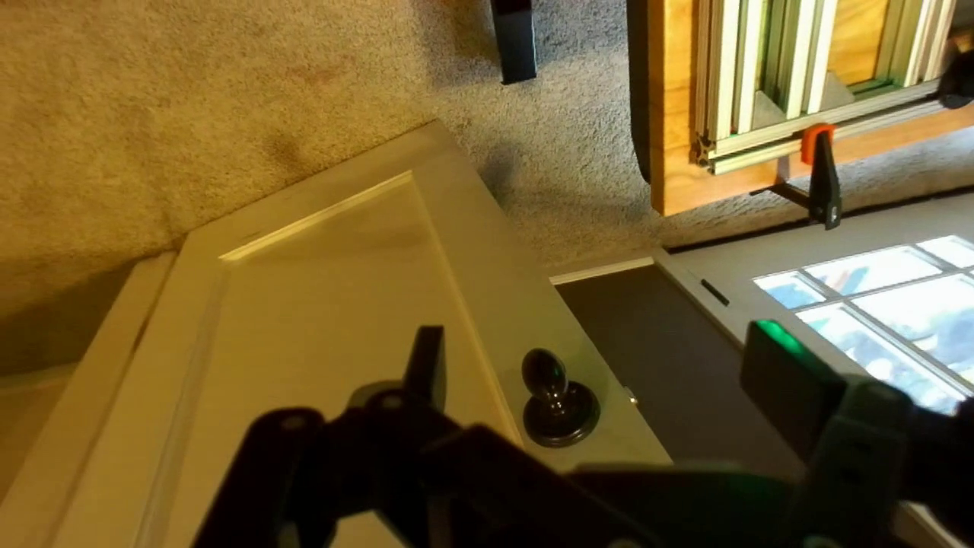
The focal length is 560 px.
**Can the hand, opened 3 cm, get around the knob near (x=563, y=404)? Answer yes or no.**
no

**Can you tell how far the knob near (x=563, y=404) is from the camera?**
21.1 in

